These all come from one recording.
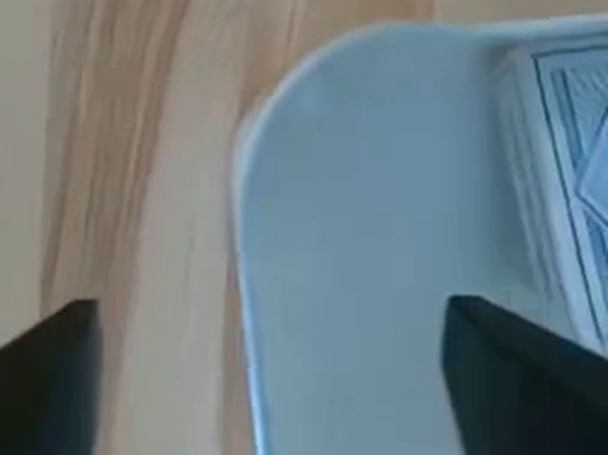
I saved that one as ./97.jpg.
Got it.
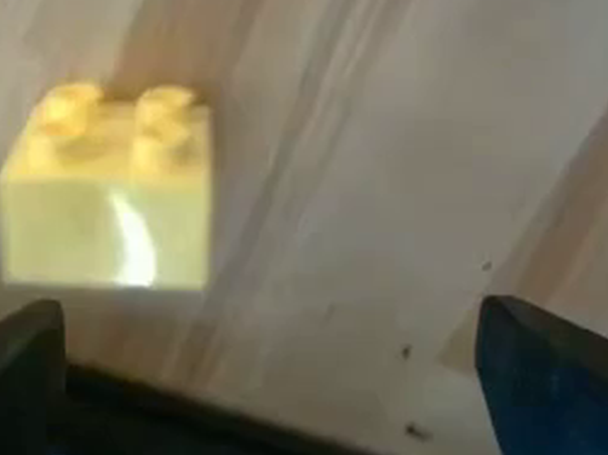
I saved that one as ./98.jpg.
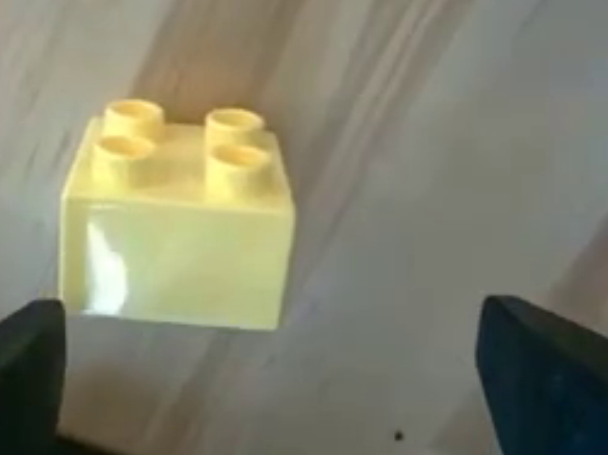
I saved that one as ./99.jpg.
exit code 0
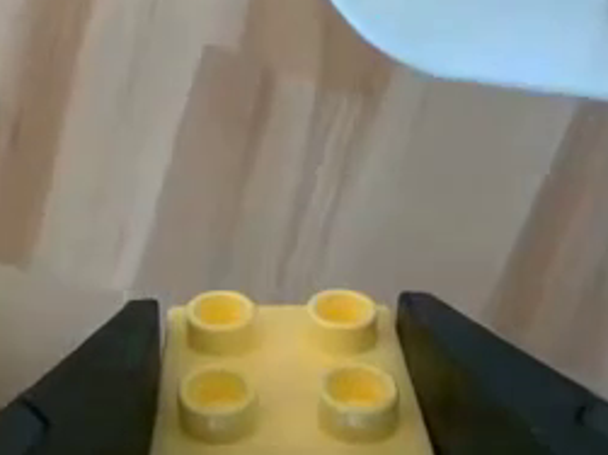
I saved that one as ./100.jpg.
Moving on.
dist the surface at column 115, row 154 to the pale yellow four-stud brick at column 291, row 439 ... 11.8 cm.
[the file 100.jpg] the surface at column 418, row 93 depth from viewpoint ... 18.7 cm.
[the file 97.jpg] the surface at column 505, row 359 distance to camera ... 9.2 cm.
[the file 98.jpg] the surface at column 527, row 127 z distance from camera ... 15.5 cm.
